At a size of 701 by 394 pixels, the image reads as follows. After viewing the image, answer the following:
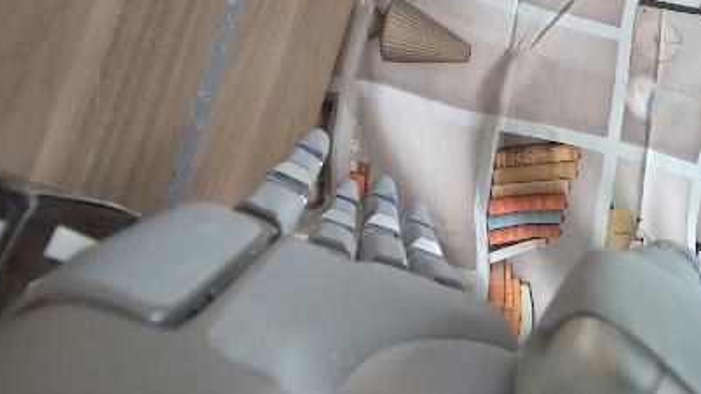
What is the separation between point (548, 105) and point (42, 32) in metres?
0.481

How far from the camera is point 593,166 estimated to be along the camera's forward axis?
44.6cm

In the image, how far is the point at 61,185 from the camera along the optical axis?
0.174 metres

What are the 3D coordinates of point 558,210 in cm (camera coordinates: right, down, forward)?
(27.2, 1.6, 46.5)

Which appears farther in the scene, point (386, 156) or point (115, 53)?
point (386, 156)

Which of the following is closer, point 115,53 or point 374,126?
point 115,53

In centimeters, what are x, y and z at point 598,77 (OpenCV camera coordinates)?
(32.7, -14.6, 45.2)

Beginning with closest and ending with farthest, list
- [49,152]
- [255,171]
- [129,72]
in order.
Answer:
[49,152], [129,72], [255,171]

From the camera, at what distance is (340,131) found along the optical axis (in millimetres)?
501

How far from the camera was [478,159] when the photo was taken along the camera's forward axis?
0.491 meters

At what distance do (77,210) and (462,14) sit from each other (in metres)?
0.475

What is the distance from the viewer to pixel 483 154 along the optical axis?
0.489 m

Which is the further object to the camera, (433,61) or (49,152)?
(433,61)

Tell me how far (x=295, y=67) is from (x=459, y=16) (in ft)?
0.802

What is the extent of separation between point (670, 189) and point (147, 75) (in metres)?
0.563

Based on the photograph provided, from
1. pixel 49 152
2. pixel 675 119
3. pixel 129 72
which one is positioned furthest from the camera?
pixel 675 119

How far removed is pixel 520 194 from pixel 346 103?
252mm

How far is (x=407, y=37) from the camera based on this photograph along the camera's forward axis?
0.482 meters

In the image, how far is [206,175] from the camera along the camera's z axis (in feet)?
0.908

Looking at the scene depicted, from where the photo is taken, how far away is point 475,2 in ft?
1.559

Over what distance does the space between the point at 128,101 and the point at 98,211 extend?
0.079 m

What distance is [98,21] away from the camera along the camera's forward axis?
0.162 metres

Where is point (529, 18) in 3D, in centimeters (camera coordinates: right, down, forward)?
(24.0, -22.3, 47.5)
